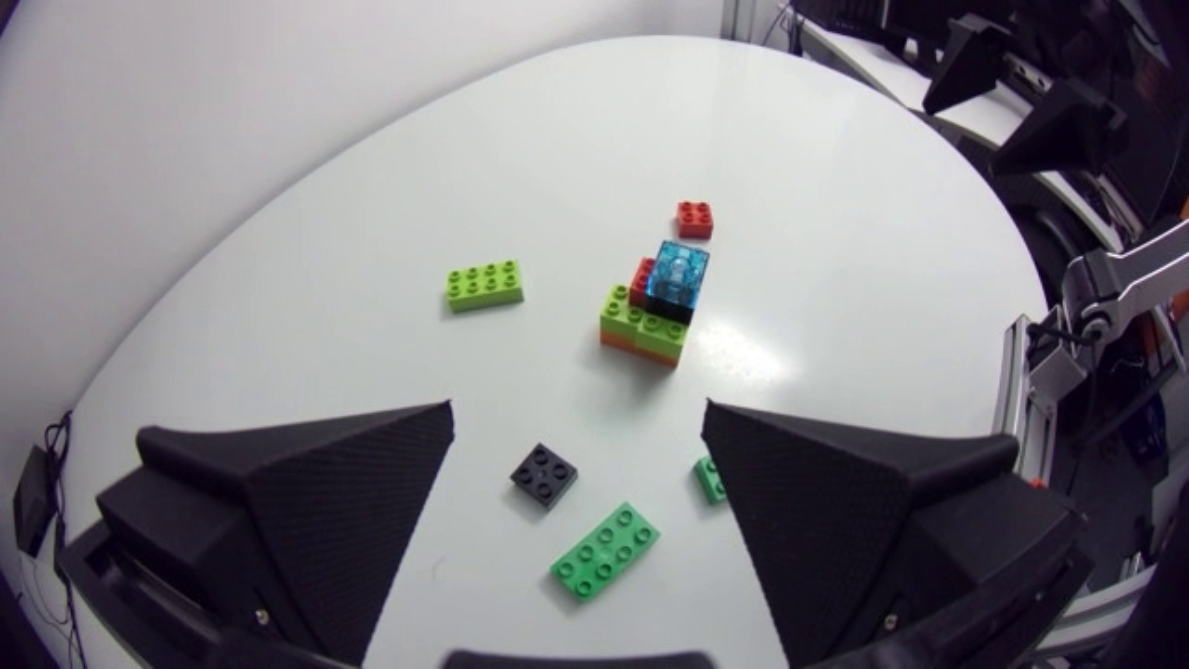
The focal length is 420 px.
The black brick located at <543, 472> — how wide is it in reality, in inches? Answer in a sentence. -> The physical width of the black brick located at <543, 472> comes out to 1.3 inches.
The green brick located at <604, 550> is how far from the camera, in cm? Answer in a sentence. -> The camera is separated from the green brick located at <604, 550> by 22.0 centimetres.
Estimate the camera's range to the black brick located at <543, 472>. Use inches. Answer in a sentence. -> The black brick located at <543, 472> lies at roughly 9.9 inches from the camera.
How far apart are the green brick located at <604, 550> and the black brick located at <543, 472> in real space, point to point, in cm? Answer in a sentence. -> The straight-line distance between the green brick located at <604, 550> and the black brick located at <543, 472> is 6.3 centimetres.
